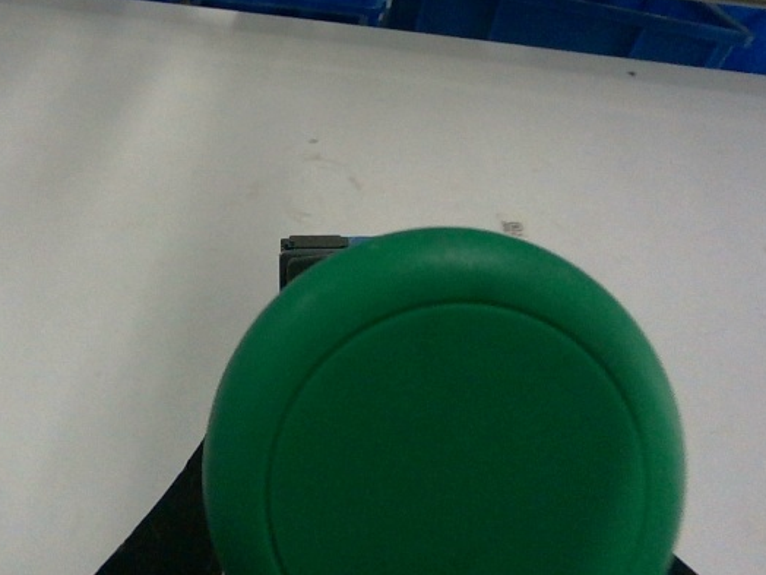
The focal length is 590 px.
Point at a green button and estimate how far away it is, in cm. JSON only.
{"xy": [442, 410], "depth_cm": 6.6}
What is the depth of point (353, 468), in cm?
6.7
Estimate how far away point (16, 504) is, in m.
0.272
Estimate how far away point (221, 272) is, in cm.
36.6
